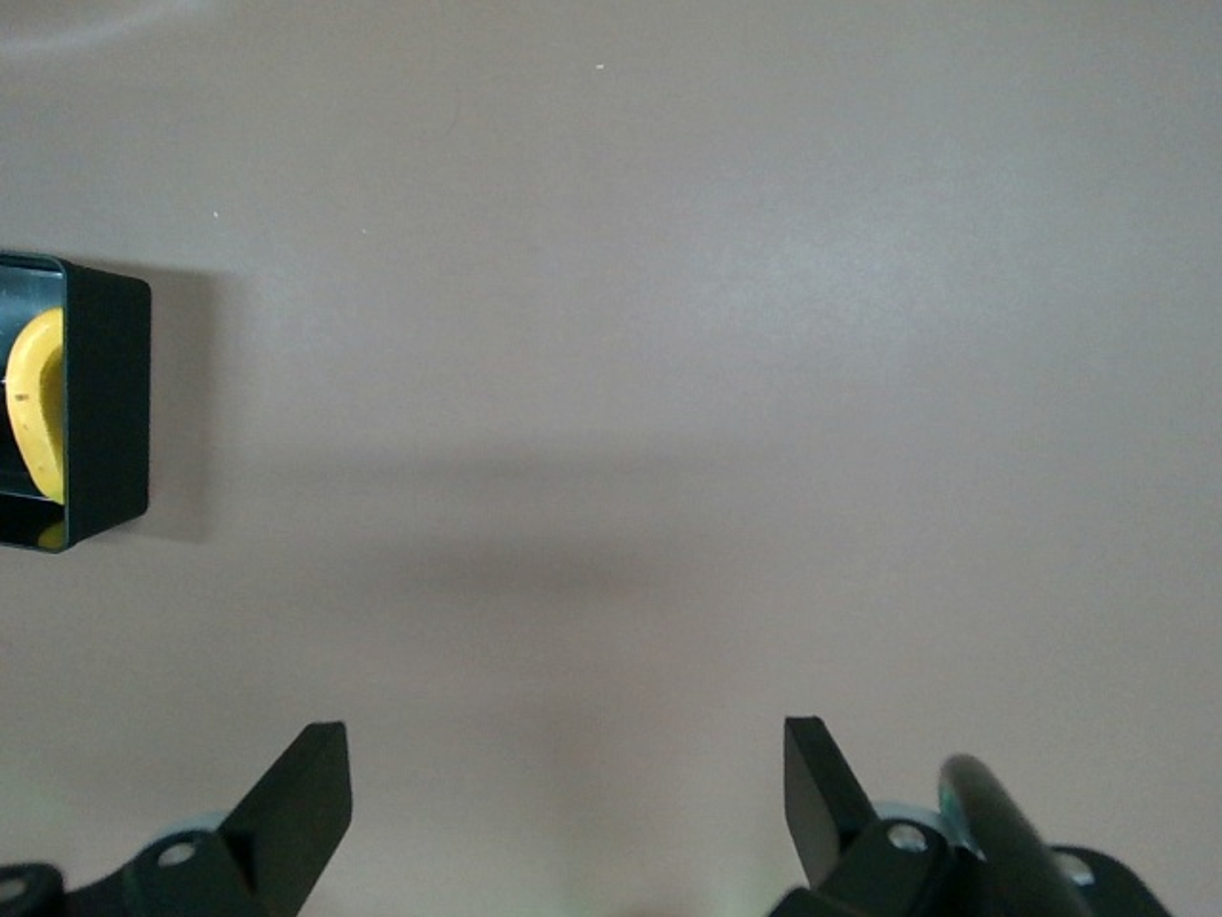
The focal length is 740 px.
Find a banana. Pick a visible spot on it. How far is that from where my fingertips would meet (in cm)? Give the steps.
Where the fingertips would meet: pixel (567, 730), depth: about 16.4 cm
Banana: pixel (35, 358), depth: about 62.3 cm
Ahead = object depth - fingertip depth = 62.3 - 16.4 = 45.9 cm
Right of the fingertips: about -48.4 cm
Down from the fingertips: about -14.8 cm
Distance = sqrt(ahead^2 + right^2 + down^2) = sqrt(45.9^2 + (-48.4)^2 + (-14.8)^2) = 68.3 cm
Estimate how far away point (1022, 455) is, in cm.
59.3
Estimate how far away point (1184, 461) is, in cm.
57.6
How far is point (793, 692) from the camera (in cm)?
64.7
